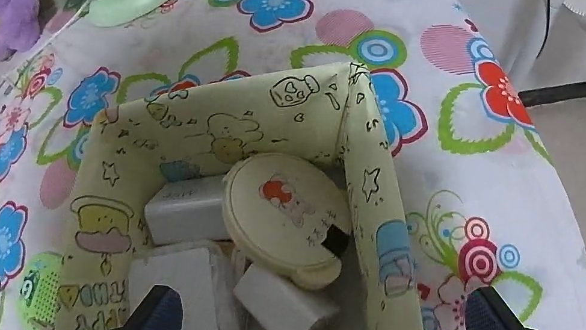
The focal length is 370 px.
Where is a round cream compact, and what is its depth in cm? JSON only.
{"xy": [283, 212], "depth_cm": 19.7}
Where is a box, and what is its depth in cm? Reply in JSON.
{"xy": [200, 130], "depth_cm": 19.8}
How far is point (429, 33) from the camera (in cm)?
31.1
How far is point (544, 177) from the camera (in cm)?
24.0
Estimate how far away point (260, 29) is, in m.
0.34
